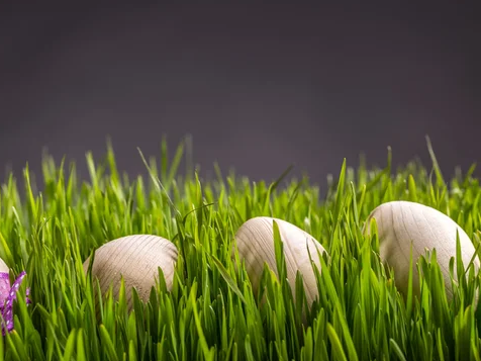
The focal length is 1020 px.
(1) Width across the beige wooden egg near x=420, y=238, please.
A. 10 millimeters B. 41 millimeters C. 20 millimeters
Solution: B
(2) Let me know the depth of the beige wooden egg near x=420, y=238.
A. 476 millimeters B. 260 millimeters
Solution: A
